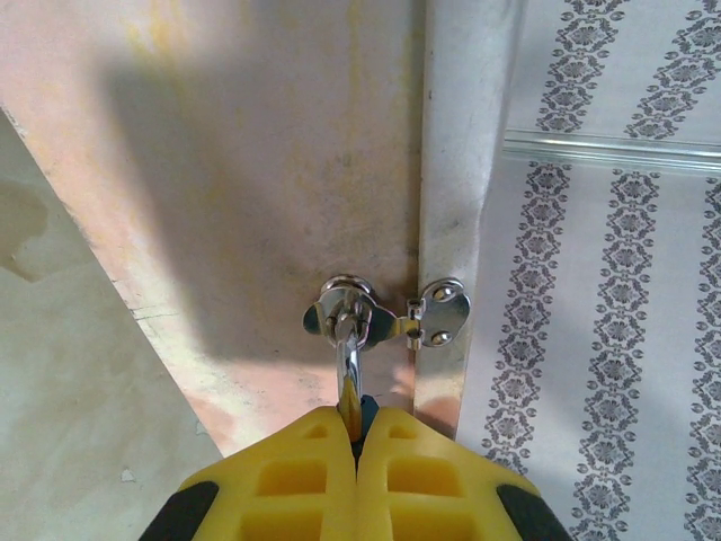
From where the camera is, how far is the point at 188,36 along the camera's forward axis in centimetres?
6.6

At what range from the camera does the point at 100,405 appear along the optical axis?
17.7cm

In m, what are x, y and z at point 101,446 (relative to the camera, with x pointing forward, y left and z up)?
(0.180, 0.103, -0.071)

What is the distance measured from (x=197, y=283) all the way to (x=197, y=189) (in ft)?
0.085

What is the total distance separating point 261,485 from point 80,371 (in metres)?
0.131

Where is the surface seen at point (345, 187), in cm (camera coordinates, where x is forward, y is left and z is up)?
(8.2, 0.1, 1.6)

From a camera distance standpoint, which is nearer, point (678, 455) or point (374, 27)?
point (374, 27)

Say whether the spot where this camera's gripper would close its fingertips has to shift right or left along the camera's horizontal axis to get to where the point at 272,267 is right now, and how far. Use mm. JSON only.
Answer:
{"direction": "left", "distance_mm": 19}

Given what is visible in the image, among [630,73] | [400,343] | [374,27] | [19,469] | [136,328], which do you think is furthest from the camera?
[630,73]

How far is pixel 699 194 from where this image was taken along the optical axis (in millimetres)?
699

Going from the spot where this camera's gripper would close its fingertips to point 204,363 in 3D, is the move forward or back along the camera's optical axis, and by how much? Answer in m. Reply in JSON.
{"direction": "forward", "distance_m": 0.031}

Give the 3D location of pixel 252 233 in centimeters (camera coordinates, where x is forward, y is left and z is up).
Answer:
(9.1, 2.1, 0.8)

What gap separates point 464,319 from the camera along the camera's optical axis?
0.330 feet

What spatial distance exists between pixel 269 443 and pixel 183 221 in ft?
0.155

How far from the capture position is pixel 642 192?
2.370 ft

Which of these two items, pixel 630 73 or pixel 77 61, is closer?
pixel 77 61

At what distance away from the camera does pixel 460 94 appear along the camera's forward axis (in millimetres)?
67

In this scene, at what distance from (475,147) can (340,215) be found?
28 millimetres

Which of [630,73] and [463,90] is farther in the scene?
[630,73]

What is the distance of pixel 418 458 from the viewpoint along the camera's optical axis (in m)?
0.072

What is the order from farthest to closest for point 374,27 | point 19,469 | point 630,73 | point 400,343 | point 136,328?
point 630,73 > point 136,328 > point 19,469 > point 400,343 > point 374,27

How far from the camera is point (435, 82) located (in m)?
0.066

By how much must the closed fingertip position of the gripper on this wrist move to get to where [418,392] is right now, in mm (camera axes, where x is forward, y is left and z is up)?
(33, -18, 0)

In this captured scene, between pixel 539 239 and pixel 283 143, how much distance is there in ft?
2.429

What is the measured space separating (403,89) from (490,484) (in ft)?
0.199

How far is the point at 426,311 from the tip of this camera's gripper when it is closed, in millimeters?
31

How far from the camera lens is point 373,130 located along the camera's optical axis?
7.4 centimetres
